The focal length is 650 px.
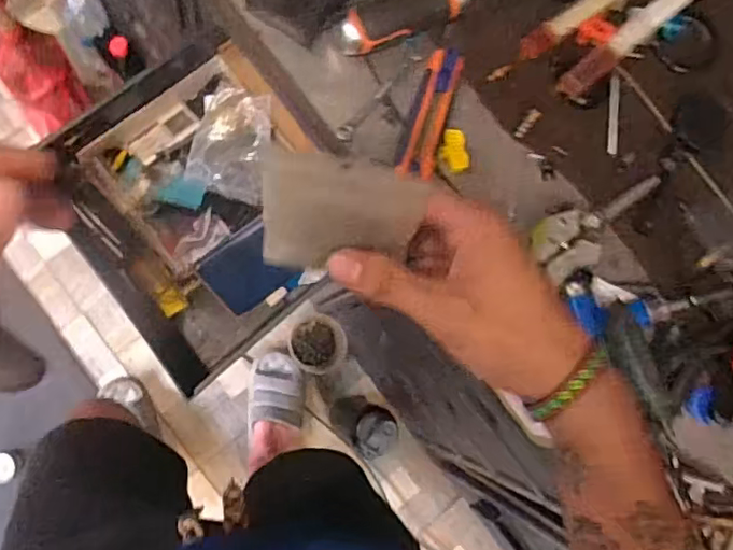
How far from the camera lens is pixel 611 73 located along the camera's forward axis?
588mm

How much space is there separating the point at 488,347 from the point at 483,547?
127.3 cm

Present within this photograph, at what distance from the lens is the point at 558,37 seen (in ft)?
1.919

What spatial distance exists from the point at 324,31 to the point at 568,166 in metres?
0.246

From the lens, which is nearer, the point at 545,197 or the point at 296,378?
the point at 545,197

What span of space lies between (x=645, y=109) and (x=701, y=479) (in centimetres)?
32.3

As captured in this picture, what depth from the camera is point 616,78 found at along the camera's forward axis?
0.595m

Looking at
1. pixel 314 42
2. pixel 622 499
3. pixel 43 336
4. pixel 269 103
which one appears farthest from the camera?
pixel 43 336

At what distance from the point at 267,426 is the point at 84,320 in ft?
1.490

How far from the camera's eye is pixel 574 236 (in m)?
0.568

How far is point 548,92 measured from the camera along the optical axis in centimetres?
58.5

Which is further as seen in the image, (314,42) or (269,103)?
(269,103)

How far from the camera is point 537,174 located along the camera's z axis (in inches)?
22.71

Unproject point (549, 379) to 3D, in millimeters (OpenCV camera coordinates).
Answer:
(84, 48, 311)

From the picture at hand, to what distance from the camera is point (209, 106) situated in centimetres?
75.6

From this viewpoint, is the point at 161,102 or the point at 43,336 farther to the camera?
the point at 43,336

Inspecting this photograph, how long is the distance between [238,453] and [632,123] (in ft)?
3.408

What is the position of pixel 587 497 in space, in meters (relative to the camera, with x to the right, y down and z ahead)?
(0.106, 0.108, 0.330)

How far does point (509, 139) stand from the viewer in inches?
22.57

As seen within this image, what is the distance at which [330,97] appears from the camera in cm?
54.6

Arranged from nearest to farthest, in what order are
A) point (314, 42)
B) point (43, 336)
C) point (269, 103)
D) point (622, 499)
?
point (622, 499) → point (314, 42) → point (269, 103) → point (43, 336)

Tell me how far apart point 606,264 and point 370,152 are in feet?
0.771

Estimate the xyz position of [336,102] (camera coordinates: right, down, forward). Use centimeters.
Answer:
(-2.7, -14.7, 54.5)
